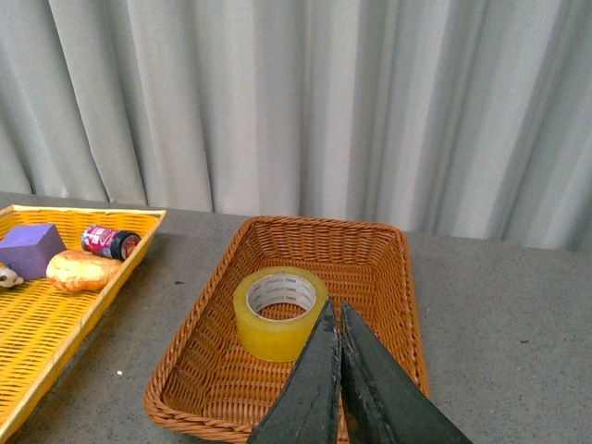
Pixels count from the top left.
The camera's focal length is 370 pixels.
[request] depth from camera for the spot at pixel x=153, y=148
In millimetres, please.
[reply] 662 millimetres.
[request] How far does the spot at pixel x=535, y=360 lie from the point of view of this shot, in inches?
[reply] 16.5 inches.
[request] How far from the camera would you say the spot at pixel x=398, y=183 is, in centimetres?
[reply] 65.5 centimetres.
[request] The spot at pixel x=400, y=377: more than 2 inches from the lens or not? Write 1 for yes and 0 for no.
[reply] 1
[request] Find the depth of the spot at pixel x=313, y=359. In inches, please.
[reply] 2.9 inches.
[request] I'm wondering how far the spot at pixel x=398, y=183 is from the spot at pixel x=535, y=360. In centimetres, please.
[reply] 34.2 centimetres.
